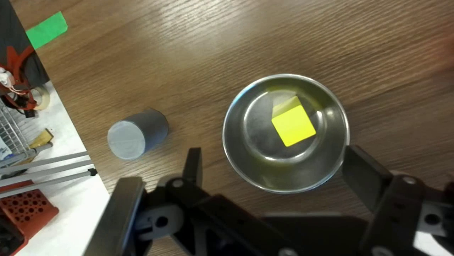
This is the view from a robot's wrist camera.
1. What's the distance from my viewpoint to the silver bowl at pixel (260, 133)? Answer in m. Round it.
It's about 0.31m away.
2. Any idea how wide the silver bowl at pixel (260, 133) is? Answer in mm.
Just about 122mm.
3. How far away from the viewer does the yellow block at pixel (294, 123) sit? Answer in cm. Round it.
Its depth is about 24cm.
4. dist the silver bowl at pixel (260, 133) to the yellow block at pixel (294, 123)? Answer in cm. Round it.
approx 8cm
